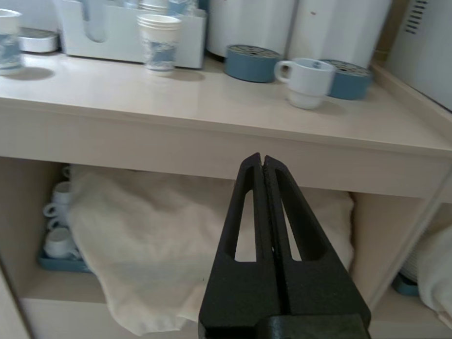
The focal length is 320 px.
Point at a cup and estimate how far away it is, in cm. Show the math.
Pixel: (311, 72)
Endpoints: (275, 74), (329, 89)
Span in pixels = √((329 − 275)² + (89 − 74)²) = 56 px
Real span ≈ 10.1 cm
Depth = focal length × real span / span in pixels = 320 × 10.1 / 56 = 57.7 cm
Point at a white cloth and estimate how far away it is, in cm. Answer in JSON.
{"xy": [147, 216], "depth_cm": 75.6}
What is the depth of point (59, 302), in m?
0.735
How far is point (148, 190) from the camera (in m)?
0.796
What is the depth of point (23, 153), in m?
0.510
